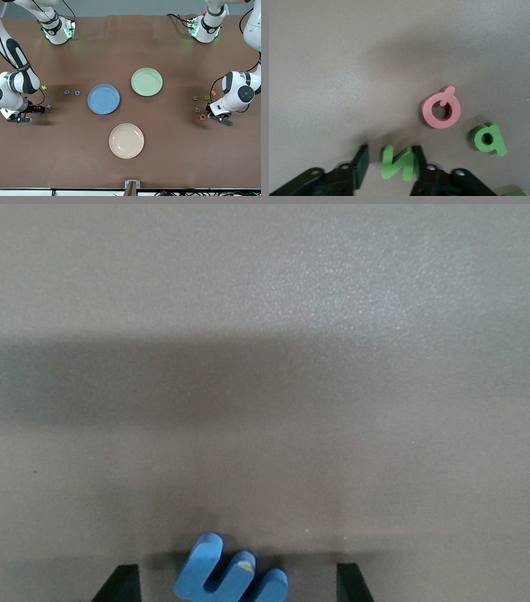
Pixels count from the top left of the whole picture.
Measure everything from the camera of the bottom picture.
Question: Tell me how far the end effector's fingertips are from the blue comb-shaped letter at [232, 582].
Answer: 1.7 cm

